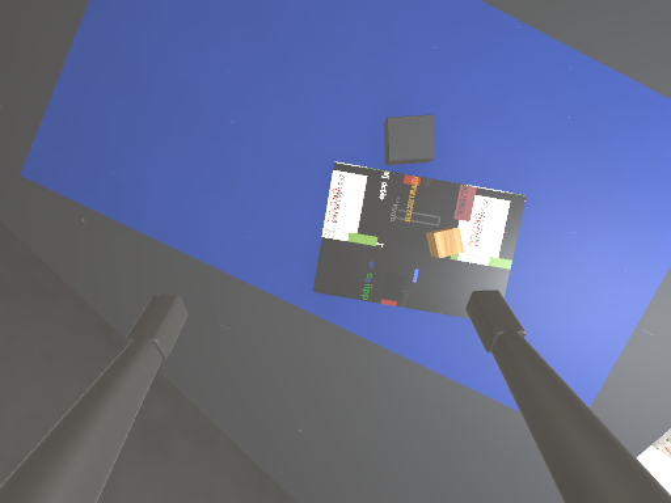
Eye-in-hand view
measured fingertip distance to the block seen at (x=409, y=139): 24 centimetres
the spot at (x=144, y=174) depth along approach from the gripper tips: 24 centimetres
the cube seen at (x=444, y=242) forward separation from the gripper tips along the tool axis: 16 centimetres
